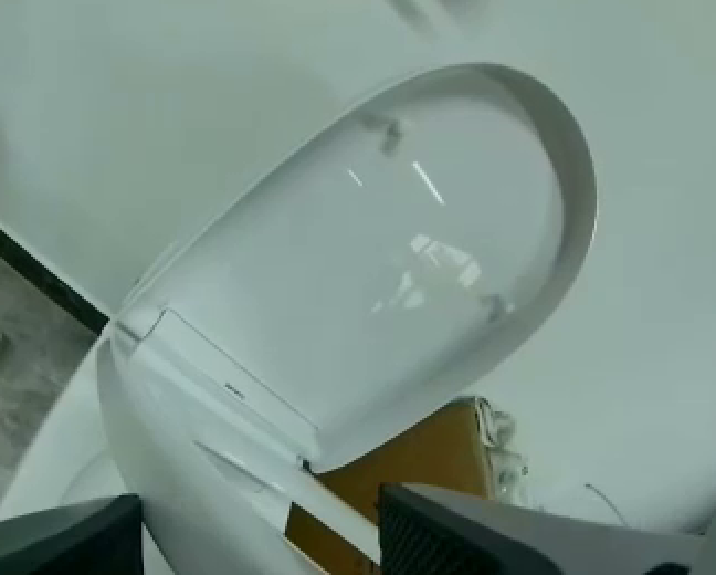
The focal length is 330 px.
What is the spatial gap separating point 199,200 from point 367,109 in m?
0.35

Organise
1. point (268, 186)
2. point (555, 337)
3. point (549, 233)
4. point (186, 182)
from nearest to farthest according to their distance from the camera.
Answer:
point (268, 186)
point (549, 233)
point (186, 182)
point (555, 337)

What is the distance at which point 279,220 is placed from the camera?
336 mm

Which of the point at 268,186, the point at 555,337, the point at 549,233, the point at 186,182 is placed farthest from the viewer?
the point at 555,337

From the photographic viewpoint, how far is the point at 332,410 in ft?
1.56

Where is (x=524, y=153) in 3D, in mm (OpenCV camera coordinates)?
(183, -144, 360)

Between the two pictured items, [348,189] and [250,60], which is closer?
[348,189]

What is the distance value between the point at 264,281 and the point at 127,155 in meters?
0.37

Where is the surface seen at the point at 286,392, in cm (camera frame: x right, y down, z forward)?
(-9.7, 14.8, 44.9)

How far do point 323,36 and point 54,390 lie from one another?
856 mm

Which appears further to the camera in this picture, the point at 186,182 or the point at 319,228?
the point at 186,182

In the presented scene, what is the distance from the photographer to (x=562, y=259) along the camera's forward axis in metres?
0.42

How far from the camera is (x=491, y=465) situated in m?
0.73

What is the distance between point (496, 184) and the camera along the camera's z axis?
369 mm

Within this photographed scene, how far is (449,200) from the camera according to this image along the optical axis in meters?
0.37

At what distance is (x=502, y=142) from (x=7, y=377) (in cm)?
94.3

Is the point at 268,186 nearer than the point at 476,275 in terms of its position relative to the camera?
Yes

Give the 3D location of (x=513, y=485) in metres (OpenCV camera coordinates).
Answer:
(0.390, 0.441, 0.712)

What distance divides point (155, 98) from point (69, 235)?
0.36 metres

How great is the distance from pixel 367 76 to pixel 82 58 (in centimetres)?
43.8

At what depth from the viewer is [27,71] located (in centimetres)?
34.8

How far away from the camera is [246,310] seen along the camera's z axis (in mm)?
378

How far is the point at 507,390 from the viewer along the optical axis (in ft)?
2.58
